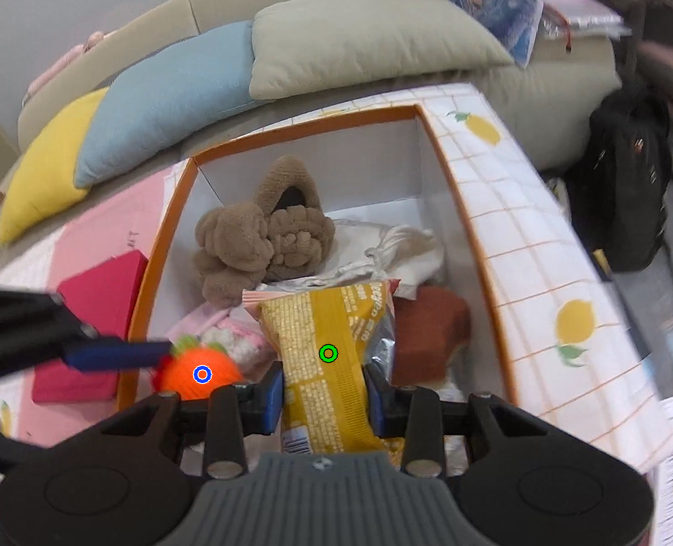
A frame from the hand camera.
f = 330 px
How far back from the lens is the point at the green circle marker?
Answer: 0.131m or so.
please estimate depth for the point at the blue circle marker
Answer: Close to 0.149m.
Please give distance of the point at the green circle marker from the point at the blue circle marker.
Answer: About 0.066m.
